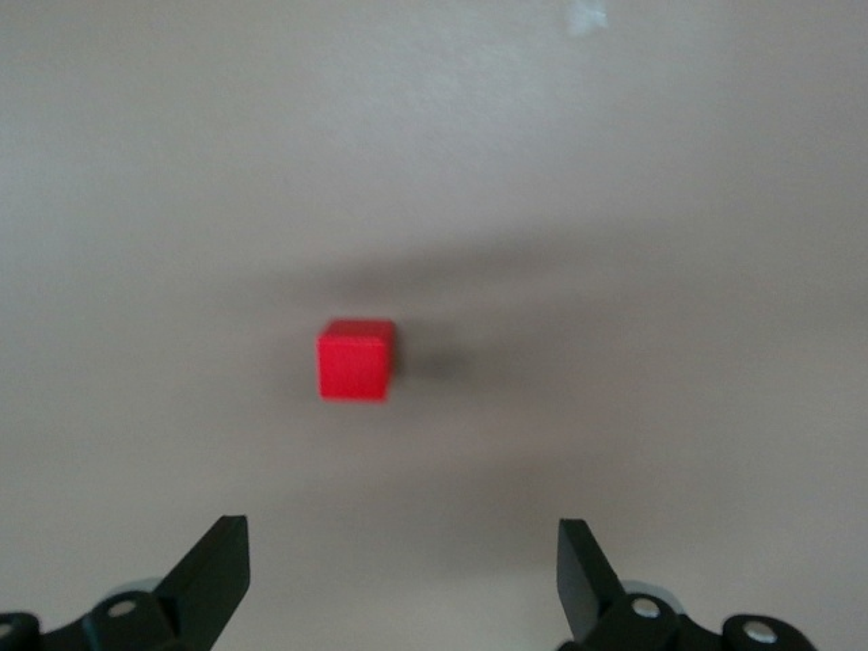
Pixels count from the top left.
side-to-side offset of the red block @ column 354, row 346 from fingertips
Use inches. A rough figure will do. Something like 2 inches left.
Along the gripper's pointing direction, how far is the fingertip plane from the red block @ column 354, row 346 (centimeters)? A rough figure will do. Around 20 centimeters forward.
